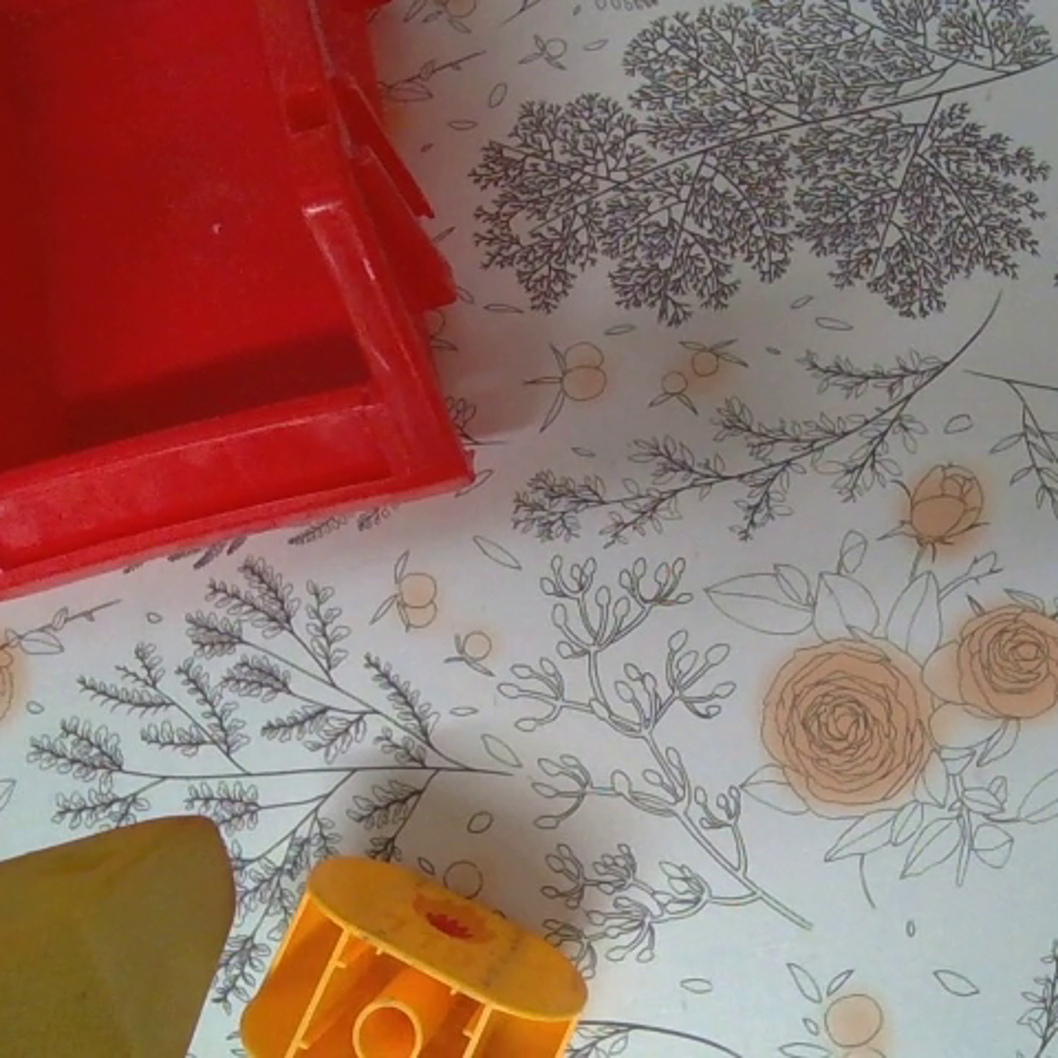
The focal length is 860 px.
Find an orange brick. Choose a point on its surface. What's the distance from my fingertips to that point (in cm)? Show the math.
Where the fingertips would meet: at (658, 856), depth ≈ 9.3 cm
Orange brick: at (408, 970), depth ≈ 16.7 cm
Ahead = object depth - fingertip depth = 16.7 - 9.3 = 7.4 cm
Right of the fingertips ≈ -4.8 cm
Down from the fingertips ≈ 5.1 cm
Distance = sqrt(ahead^2 + right^2 + down^2) = sqrt(7.4^2 + (-4.8)^2 + 5.1^2) = 10.2 cm
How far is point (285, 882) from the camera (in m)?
0.205
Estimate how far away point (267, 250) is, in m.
0.224
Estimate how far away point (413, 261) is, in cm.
18.5
